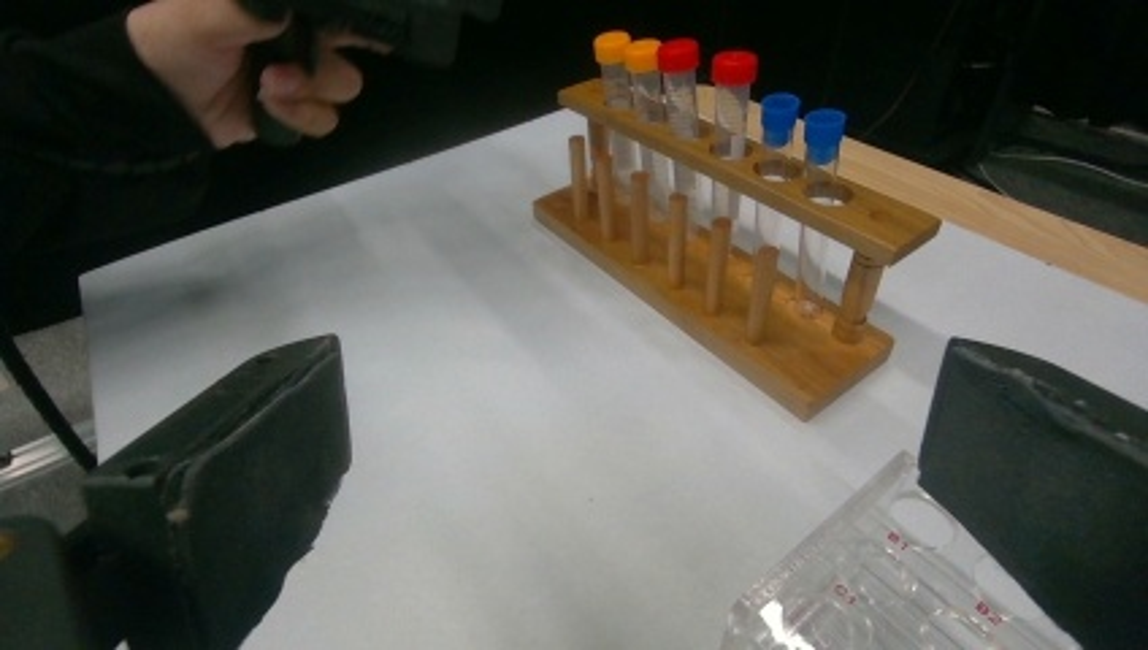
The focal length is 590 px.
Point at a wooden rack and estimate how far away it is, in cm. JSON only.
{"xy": [716, 285], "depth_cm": 30.6}
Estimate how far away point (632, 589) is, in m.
0.23
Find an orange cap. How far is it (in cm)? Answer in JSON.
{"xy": [610, 41], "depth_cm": 33.2}
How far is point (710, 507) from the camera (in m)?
0.25
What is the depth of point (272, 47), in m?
0.28
